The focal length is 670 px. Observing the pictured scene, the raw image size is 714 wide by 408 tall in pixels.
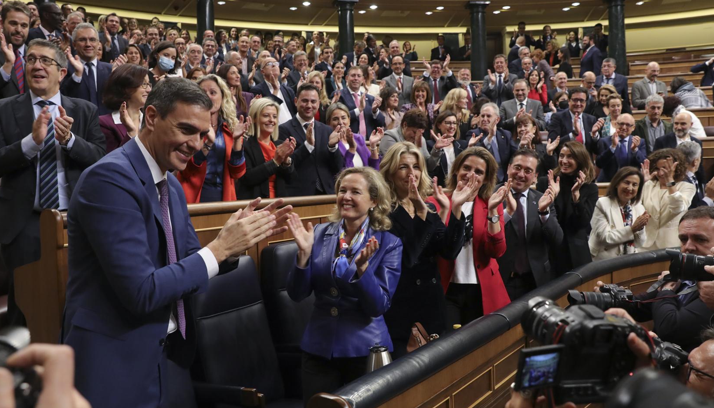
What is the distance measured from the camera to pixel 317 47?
22.1ft

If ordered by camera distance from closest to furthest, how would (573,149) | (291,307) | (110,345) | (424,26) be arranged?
(110,345), (291,307), (573,149), (424,26)

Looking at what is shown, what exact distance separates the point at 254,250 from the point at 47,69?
2.56 ft

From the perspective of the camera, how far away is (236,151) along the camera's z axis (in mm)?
2566

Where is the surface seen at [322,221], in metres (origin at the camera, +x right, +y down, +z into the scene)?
(-0.13, 0.07, 2.48)

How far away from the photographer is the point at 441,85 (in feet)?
18.4

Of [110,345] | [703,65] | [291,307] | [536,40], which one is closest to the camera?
[110,345]

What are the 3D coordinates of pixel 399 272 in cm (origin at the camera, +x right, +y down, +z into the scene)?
(11, 18, 177)

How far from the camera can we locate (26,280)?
1547 millimetres

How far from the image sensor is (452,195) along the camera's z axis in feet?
6.95

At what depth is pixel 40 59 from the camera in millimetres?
1802

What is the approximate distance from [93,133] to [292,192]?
1.01m

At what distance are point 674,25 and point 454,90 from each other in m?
9.86

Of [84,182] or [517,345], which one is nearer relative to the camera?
[84,182]

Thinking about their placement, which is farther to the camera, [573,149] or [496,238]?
[573,149]

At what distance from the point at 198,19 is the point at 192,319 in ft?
27.3

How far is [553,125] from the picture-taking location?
457 cm

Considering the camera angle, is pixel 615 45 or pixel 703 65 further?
pixel 615 45

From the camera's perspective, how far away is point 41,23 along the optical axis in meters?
3.24

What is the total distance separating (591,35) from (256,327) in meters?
8.56

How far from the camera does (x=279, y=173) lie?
2.69 metres

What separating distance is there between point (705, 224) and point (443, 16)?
414 inches

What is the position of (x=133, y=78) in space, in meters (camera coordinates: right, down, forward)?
(-0.72, -0.41, 2.12)
